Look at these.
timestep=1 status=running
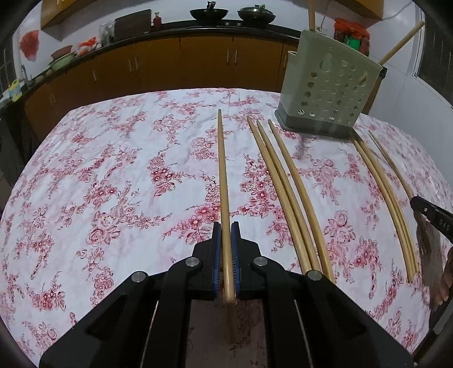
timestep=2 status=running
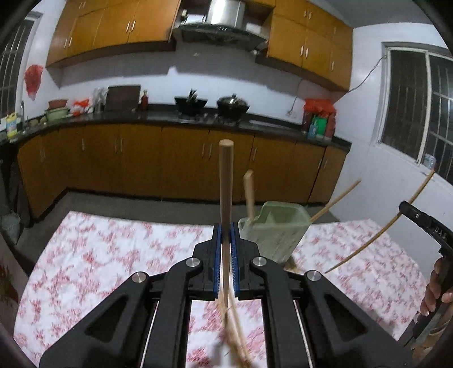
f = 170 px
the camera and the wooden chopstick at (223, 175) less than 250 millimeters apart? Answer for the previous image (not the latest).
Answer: yes
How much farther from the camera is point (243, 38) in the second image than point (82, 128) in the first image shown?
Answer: 953 millimeters
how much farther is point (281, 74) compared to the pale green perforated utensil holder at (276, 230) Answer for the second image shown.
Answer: 1413 millimeters
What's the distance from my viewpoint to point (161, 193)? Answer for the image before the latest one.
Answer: 150 millimeters
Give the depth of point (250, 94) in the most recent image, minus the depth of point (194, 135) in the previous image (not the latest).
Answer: 1568 millimeters
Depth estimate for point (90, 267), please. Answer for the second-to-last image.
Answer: 98 millimeters
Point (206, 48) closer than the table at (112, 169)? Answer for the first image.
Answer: no
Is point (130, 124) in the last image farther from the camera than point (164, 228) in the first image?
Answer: yes
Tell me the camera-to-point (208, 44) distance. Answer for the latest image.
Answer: 1425 millimeters
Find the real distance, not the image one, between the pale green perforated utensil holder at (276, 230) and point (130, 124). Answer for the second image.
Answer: 1367 millimeters
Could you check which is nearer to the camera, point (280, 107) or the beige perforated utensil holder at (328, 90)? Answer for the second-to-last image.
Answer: the beige perforated utensil holder at (328, 90)
